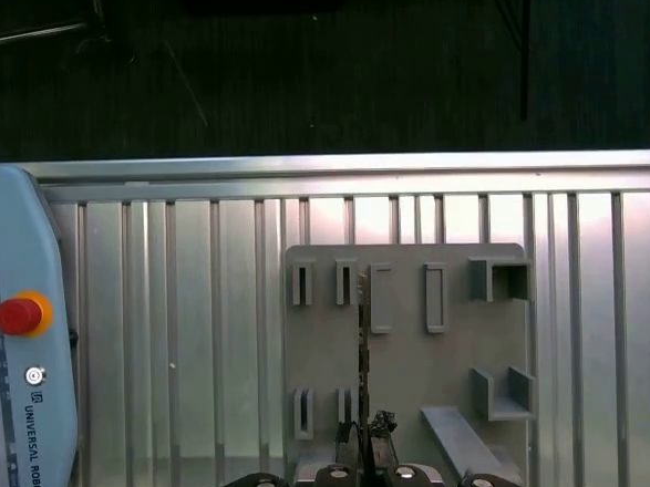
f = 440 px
The distance from the camera to the point at (40, 186) comes out to 39.3 cm.
The Euclidean distance from the grey tray at pixel (408, 353) to the slatted metal table at pixel (182, 320) measures 19.9 cm.
Of the two, the slatted metal table at pixel (182, 320) and the red button at pixel (17, 314), the farther is the slatted metal table.
By my estimate, the point at (599, 50) is 120.8 cm from the camera.
Out of the point at (631, 116) and the grey tray at pixel (408, 353), closest to the camera is the grey tray at pixel (408, 353).
